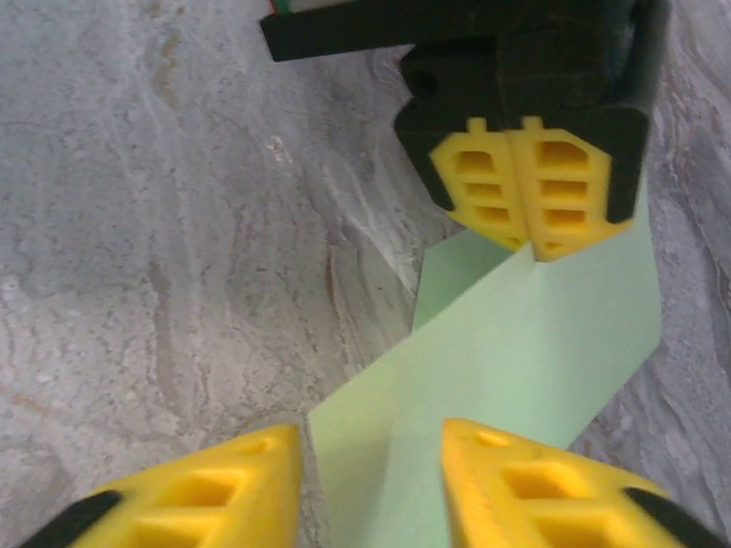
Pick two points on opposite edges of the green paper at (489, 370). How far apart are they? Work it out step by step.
Actual span: about 7.7 cm
Edges: (419, 309), (570, 441)
Span in the image = sqrt((570 - 419)^2 + (441 - 309)^2) = 201 px
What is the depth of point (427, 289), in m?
0.178
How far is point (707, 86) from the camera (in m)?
0.348
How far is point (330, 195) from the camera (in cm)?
17.3
